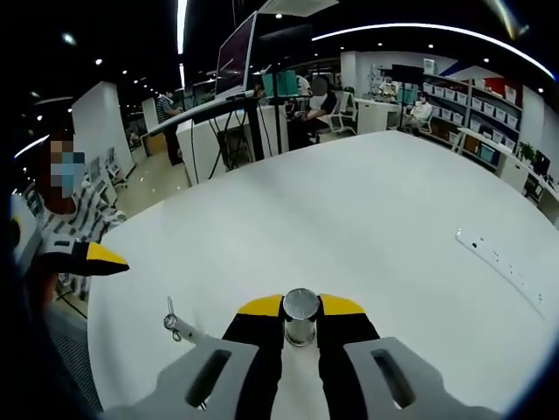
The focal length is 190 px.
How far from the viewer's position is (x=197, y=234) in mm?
256

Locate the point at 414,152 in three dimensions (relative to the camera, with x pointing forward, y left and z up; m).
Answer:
(0.492, -0.410, 0.204)

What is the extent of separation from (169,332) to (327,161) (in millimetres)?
445

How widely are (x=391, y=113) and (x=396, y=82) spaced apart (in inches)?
42.75

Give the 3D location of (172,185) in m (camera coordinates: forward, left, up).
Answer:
(2.146, 1.633, 0.388)

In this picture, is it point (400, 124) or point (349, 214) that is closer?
point (349, 214)

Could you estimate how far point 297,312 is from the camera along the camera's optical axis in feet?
0.30

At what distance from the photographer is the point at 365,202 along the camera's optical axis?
11.37 inches

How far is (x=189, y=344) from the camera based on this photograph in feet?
0.42

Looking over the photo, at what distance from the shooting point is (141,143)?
363.7 cm

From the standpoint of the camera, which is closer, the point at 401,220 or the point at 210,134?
the point at 401,220

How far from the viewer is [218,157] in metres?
1.63

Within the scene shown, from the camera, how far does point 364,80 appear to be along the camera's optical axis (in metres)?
3.99

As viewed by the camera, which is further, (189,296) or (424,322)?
(189,296)

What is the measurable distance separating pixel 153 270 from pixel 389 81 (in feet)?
15.21

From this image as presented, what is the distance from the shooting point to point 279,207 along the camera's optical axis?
0.29m

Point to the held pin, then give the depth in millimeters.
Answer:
(300,308), 95 millimeters

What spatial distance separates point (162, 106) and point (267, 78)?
2.06 meters
